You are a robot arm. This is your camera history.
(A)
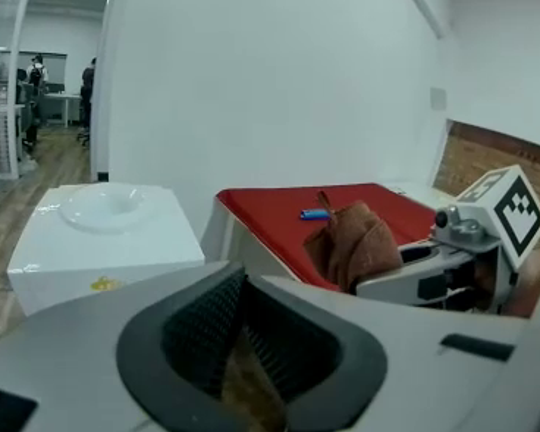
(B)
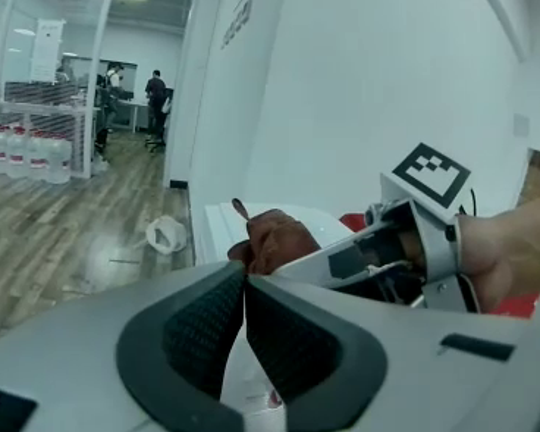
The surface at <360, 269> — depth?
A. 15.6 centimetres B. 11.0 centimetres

A.

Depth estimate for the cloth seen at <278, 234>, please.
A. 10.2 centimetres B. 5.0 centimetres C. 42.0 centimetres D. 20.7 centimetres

D.

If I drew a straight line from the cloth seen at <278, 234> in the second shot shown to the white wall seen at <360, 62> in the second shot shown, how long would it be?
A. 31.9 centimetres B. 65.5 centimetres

B.

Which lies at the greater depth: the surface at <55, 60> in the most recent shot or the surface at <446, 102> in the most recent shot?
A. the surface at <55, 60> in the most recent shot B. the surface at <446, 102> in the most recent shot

A.

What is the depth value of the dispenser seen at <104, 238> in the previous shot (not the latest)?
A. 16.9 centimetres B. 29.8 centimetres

B.

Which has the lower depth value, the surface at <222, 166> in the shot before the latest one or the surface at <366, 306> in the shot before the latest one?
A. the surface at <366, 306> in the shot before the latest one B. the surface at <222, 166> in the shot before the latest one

A.

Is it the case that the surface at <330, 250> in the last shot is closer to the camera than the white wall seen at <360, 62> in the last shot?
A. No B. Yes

B.

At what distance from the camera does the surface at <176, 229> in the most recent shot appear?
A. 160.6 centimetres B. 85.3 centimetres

A.

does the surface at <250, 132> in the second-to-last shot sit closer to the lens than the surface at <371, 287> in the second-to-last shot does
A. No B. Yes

A.

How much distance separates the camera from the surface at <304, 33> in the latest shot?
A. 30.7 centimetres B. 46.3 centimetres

B.

